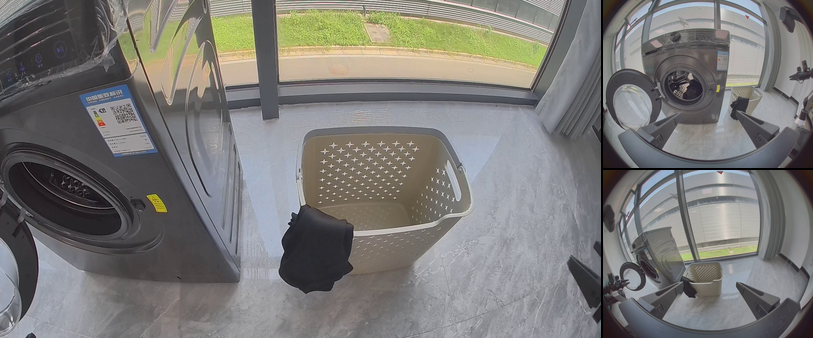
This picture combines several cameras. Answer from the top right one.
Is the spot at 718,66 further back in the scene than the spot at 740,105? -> no
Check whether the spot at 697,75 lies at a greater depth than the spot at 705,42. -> yes
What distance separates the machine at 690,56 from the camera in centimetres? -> 28.2
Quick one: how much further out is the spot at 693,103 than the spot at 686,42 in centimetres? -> 21.1
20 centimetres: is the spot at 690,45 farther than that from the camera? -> yes
